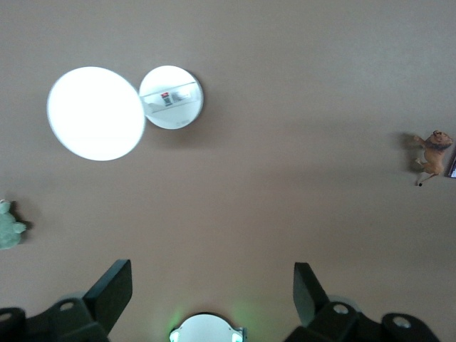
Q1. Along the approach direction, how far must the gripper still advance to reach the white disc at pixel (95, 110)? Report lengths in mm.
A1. 193 millimetres.

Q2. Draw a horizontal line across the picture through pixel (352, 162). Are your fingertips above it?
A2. No.

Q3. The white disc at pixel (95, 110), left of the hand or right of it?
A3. Left.

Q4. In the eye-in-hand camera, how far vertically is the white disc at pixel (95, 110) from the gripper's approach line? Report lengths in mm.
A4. 126 millimetres up.

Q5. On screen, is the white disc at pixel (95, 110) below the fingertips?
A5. No.

